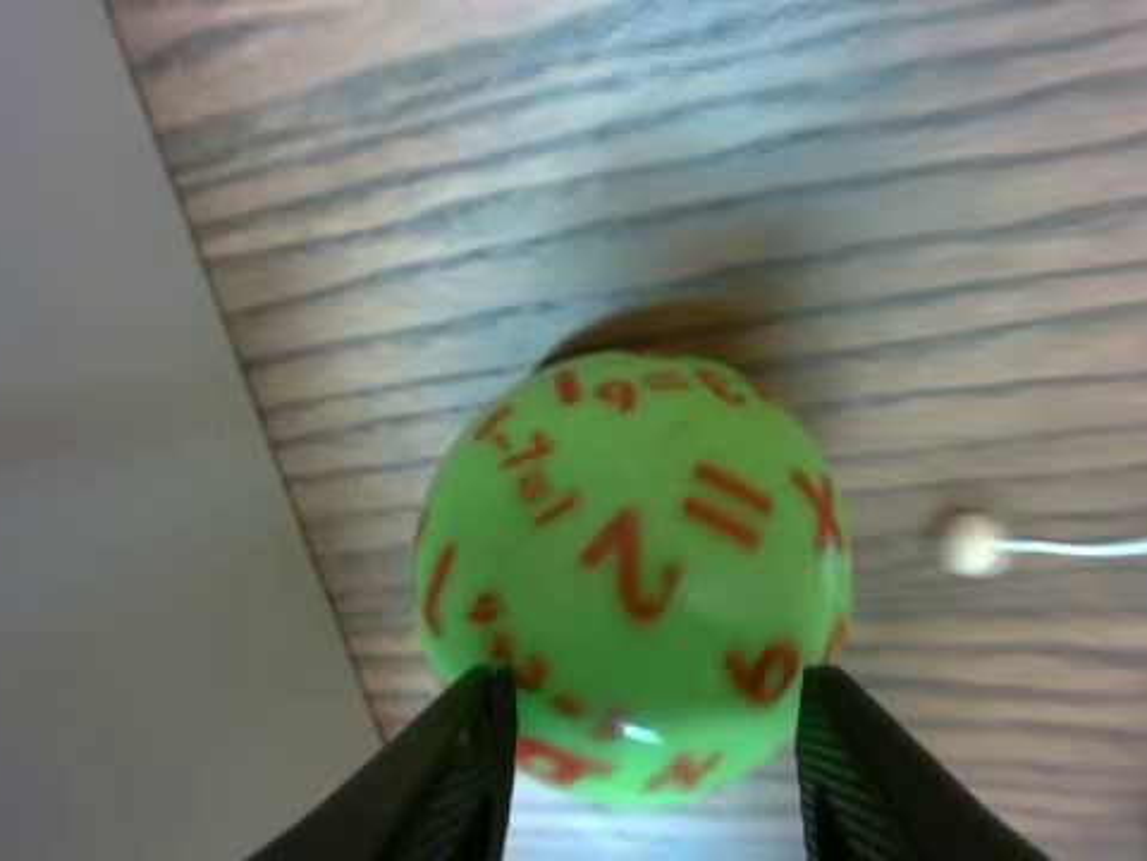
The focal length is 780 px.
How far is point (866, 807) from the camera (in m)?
0.066
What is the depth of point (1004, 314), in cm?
14.0
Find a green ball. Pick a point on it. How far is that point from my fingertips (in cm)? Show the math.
Where the fingertips would meet: pixel (641, 712), depth ≈ 9.5 cm
Green ball: pixel (636, 546), depth ≈ 8.9 cm
Ahead = object depth − fingertip depth = 8.9 − 9.5 = -0.6 cm
Right of the fingertips ≈ -0.1 cm
Down from the fingertips ≈ -2.1 cm
Total distance = √(ahead² + right² + down²) = √((-0.6)² + (-0.1)² + (-2.1)²) = 2.2 cm
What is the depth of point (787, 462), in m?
0.102
